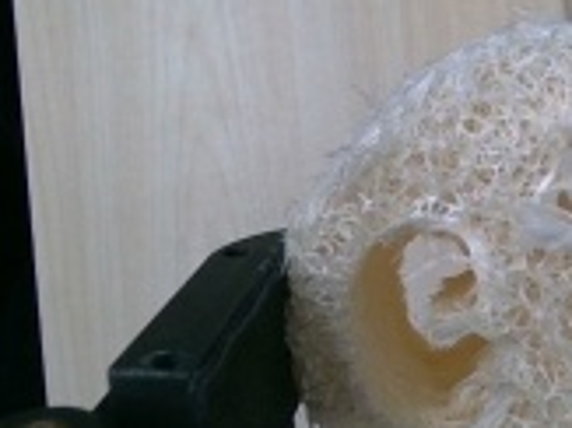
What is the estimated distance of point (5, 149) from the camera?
1.439 feet

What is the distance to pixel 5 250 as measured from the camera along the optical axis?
17.32 inches

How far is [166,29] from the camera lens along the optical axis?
1.012 ft

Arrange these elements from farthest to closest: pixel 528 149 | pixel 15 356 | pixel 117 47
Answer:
pixel 15 356 → pixel 117 47 → pixel 528 149

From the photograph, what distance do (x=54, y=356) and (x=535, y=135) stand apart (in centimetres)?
26.9

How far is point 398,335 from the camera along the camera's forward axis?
8.5 cm

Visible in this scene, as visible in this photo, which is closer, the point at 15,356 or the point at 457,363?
the point at 457,363

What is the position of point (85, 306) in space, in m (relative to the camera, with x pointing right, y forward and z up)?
(-0.072, 0.311, -0.035)

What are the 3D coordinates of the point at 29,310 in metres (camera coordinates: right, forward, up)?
(-0.127, 0.431, -0.050)

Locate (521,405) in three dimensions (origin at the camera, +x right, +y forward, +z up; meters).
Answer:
(0.025, 0.077, -0.020)

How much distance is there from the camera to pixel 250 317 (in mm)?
80

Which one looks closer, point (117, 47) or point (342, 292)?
point (342, 292)

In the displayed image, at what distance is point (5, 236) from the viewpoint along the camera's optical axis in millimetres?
441

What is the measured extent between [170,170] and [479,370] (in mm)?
235

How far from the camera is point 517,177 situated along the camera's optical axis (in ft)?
0.251

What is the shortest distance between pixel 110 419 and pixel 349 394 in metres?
0.026

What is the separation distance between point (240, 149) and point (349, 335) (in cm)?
21.7

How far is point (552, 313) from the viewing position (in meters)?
0.076

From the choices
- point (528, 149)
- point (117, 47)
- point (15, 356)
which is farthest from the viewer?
point (15, 356)

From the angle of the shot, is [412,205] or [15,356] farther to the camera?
[15,356]

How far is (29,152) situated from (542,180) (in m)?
0.273

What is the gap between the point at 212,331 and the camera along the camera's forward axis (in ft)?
0.251

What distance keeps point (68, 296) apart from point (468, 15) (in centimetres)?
18.4
